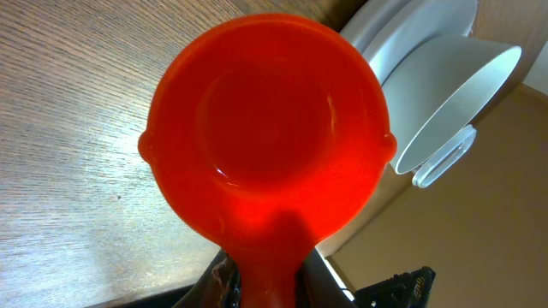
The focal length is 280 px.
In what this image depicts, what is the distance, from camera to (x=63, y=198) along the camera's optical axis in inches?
6.39

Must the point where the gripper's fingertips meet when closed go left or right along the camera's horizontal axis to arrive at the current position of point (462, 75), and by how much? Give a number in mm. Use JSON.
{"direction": "right", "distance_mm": 117}

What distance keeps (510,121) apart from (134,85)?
98.8cm

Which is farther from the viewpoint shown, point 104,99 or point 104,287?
point 104,287

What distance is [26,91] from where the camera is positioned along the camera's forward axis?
115mm

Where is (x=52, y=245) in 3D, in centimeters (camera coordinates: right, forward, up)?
(-14.8, 18.3, -6.1)

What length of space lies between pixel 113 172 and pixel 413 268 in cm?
85.9

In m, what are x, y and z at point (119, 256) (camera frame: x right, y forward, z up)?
(-0.132, 0.235, -0.087)

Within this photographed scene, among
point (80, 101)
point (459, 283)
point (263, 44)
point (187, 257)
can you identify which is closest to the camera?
point (263, 44)

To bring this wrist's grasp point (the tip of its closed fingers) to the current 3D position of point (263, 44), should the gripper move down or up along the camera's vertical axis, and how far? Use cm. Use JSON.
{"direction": "up", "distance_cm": 6.7}

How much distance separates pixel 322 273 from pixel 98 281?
0.840 feet

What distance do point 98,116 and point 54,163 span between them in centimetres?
3.5

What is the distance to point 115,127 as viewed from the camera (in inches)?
5.90

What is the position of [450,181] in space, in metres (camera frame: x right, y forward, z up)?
(0.518, 0.811, -0.081)

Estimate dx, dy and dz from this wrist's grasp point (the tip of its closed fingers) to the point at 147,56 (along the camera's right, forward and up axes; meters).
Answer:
(-0.060, 0.039, 0.081)

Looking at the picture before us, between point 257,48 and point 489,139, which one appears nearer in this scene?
point 257,48

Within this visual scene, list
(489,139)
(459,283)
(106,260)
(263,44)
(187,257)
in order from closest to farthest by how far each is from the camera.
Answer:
(263,44) < (106,260) < (187,257) < (459,283) < (489,139)

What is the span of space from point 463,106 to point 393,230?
0.688 meters

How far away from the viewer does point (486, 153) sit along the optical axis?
787mm

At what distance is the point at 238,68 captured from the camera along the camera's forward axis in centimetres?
9.0

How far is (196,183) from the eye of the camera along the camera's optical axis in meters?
0.091

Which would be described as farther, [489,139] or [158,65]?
[489,139]

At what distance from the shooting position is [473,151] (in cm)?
80.5

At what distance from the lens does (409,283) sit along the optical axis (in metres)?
0.374

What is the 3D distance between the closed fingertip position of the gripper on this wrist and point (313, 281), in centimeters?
3.2

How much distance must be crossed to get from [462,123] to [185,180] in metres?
0.268

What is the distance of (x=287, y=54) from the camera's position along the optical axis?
8.7 centimetres
